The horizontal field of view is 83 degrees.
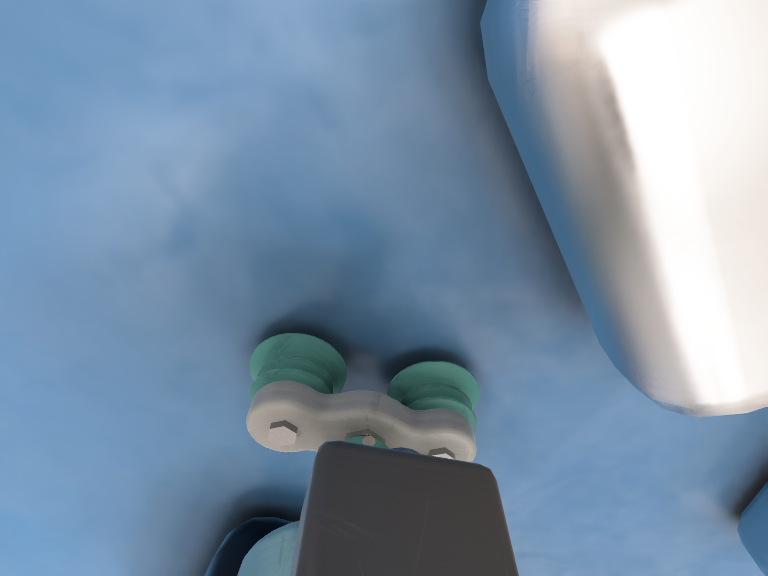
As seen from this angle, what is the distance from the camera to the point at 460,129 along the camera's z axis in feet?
0.374

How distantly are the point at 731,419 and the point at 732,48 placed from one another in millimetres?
162

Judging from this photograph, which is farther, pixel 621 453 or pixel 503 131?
pixel 621 453

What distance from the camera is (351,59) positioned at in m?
0.106

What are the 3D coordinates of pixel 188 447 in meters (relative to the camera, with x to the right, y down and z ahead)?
(-0.081, 0.066, 0.180)

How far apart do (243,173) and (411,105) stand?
49 mm

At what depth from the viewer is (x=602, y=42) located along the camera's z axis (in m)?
0.062

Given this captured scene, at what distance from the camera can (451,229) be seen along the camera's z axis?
0.129 m

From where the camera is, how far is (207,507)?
201 millimetres

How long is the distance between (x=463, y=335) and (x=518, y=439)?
0.193 ft

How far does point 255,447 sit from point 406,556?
136 mm

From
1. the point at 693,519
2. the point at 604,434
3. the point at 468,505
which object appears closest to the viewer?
the point at 468,505

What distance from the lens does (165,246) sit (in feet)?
0.435

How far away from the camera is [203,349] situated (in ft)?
0.502

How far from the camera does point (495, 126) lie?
0.114 metres

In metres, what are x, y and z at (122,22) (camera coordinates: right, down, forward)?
(-0.062, -0.063, 0.102)

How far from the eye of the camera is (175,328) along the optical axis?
148 mm

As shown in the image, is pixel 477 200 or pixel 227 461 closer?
pixel 477 200

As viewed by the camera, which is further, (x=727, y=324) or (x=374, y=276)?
(x=374, y=276)

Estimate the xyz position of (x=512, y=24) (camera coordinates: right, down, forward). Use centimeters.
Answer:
(2.1, -4.3, 7.0)

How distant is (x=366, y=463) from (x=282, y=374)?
0.217ft

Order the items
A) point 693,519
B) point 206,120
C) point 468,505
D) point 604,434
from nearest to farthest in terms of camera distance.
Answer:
point 468,505 < point 206,120 < point 604,434 < point 693,519

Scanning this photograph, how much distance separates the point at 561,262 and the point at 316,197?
77 millimetres
